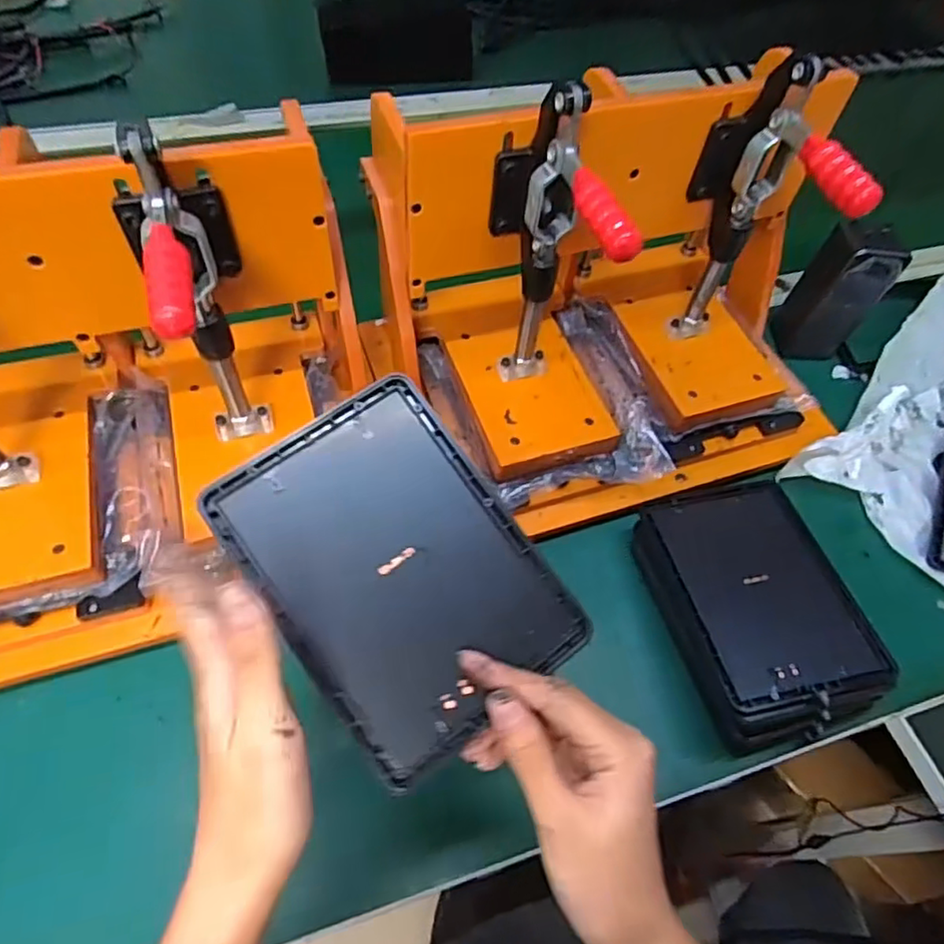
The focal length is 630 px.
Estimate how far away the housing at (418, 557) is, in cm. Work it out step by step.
Edges: (276, 446), (482, 729)
Actual size ~ 16.6 cm
Apparent size = sqrt((482 - 276)**2 + (729 - 446)**2) = 350 px
Depth = focal length * actual size / apparent size = 630 * 16.6 / 350 = 29.9 cm
